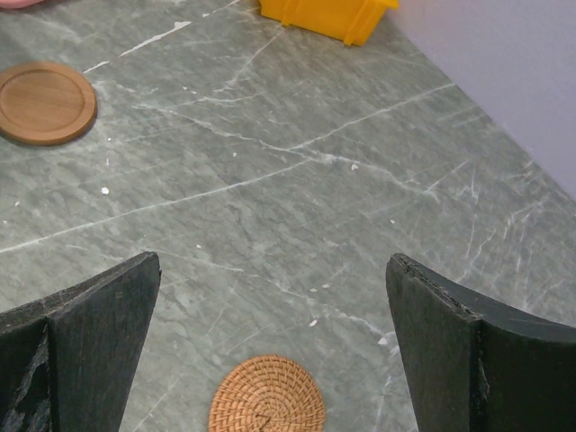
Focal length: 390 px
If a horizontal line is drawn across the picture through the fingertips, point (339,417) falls below it.
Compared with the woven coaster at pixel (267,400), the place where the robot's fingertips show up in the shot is higher.
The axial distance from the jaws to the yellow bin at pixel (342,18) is 427 mm.
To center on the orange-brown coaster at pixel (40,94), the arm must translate left.
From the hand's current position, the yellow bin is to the right.
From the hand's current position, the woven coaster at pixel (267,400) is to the left.
